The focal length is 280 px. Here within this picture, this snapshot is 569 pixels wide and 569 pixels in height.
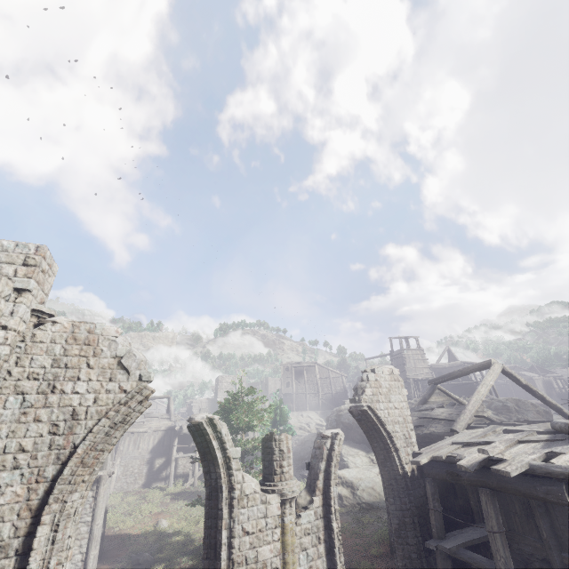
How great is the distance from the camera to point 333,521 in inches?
349

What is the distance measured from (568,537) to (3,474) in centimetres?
1479

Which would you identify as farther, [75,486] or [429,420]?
[429,420]

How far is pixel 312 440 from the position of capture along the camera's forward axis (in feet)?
120

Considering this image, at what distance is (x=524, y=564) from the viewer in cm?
923

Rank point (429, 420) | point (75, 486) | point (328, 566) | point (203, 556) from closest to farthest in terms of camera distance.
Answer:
point (75, 486) < point (203, 556) < point (328, 566) < point (429, 420)

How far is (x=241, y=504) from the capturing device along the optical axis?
25.7ft

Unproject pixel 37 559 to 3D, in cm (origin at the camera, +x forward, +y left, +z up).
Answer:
(559, 485, -541)

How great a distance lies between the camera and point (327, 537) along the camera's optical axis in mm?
8820

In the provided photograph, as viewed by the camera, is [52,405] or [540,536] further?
[540,536]

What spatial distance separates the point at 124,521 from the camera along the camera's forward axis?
20.4 meters

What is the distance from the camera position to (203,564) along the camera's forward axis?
23.5ft

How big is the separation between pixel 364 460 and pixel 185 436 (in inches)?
765

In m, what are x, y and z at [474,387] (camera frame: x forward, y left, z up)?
(40.25, -26.85, -14.53)

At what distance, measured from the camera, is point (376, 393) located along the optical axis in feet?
40.9

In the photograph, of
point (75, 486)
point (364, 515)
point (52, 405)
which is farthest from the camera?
point (364, 515)

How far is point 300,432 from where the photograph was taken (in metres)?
44.7

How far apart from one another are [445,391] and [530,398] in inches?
2605

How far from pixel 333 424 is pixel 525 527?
23.5 meters

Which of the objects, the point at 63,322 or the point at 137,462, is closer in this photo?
the point at 63,322

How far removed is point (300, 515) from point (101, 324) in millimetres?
8130

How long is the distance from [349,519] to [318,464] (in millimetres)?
12816

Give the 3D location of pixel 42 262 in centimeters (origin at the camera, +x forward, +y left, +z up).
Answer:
(746, 635, 57)
